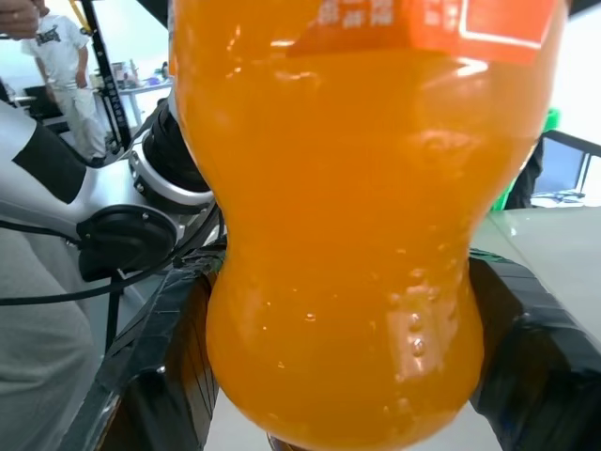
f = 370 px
The camera is separated from the surface at x=464, y=288 by 7 cm.
Of the surface at x=334, y=431 and the surface at x=161, y=122, the one with the larger depth is the surface at x=161, y=122.
Comparing how far the surface at x=189, y=208 and the surface at x=500, y=373 are from the camera, the farther is the surface at x=189, y=208.
From the camera's viewpoint, the closer of the surface at x=15, y=169 and the surface at x=333, y=56 is the surface at x=333, y=56.
Going straight from the surface at x=189, y=208 to the surface at x=500, y=373 covers 24 cm.
